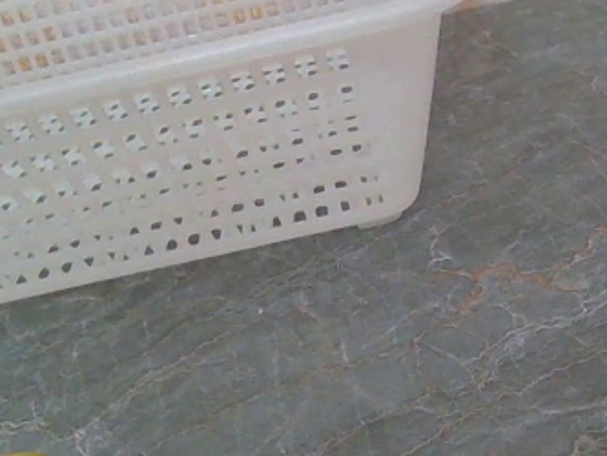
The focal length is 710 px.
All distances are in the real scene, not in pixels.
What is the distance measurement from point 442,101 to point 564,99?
0.064m

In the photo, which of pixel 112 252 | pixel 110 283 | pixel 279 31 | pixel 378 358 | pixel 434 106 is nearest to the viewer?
pixel 279 31

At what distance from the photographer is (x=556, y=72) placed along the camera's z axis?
0.371 metres

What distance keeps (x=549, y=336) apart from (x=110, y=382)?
159 millimetres

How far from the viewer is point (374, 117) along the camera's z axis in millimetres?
248

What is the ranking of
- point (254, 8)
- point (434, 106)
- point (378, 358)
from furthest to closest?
point (254, 8) → point (434, 106) → point (378, 358)

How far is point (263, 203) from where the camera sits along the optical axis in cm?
28.1

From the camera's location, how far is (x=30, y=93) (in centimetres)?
22.3

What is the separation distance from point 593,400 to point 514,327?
1.56 inches

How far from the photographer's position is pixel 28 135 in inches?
9.45

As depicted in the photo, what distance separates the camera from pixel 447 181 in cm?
31.8

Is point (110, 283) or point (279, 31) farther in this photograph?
point (110, 283)

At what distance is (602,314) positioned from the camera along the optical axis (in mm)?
233

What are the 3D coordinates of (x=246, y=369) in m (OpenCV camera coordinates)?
(-0.019, 0.050, 0.259)

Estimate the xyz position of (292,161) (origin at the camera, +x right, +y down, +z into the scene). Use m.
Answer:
(-0.003, -0.024, 0.261)

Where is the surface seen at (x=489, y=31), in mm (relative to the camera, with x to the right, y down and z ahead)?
(115, -122, 429)

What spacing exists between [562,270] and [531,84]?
14.7cm

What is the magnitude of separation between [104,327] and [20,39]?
0.245 m

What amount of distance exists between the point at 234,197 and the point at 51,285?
0.091m

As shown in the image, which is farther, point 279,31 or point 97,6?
point 97,6

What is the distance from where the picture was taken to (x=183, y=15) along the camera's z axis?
0.456m

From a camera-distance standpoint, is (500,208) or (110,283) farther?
(110,283)

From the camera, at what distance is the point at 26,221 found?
275 millimetres
